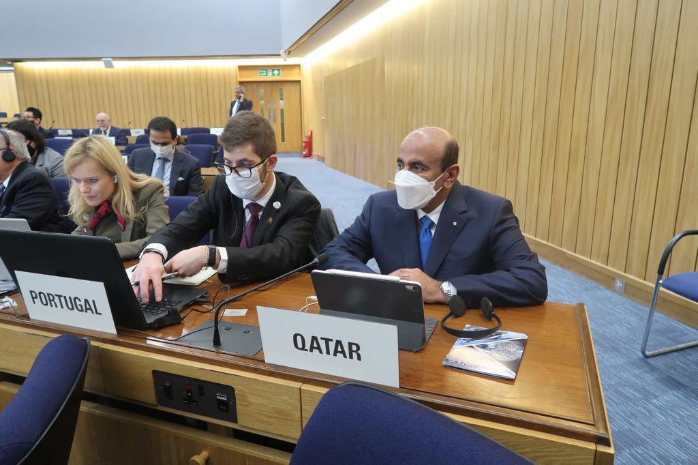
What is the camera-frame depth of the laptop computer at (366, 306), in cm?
116.2
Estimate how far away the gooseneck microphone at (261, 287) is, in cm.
130.1
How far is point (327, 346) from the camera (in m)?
1.049
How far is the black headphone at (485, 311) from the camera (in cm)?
133.0
